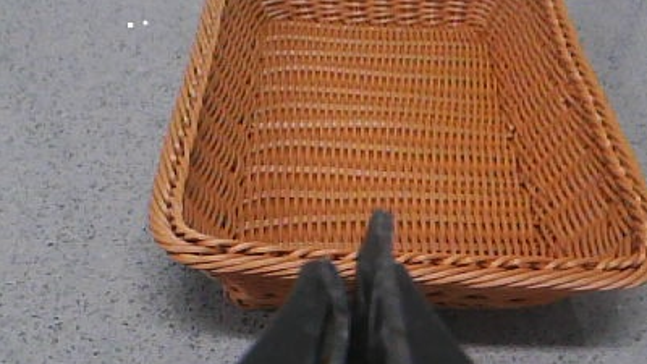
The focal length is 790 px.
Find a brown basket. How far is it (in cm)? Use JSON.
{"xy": [410, 78], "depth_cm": 56.6}
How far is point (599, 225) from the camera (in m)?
0.414
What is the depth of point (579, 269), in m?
0.357
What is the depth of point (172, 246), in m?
0.345
